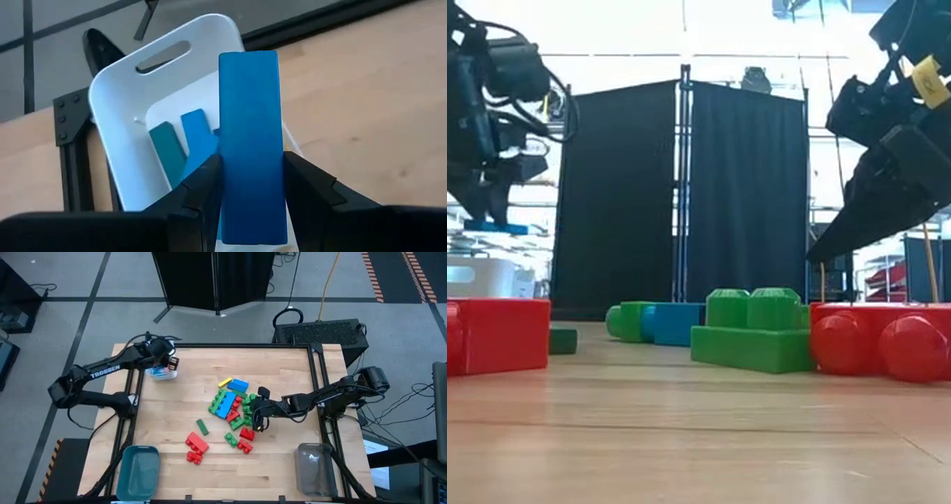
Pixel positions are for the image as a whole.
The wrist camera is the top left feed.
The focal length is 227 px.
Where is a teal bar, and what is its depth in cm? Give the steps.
Position in the image: (167, 150)
Opposite edges: (159, 159), (182, 149)
Span in the image = √((182 - 159)² + (159 - 149)²) = 25 px
Actual span ≈ 2.7 cm
Distance from the camera = focal length × actual span / span in the image = 227 × 2.7 / 25 = 24.5 cm
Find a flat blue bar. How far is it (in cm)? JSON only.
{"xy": [251, 133], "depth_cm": 10.2}
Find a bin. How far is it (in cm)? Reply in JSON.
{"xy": [111, 105], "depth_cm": 21.1}
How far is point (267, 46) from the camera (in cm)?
25.7
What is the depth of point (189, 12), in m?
1.31
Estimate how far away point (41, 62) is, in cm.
144.2
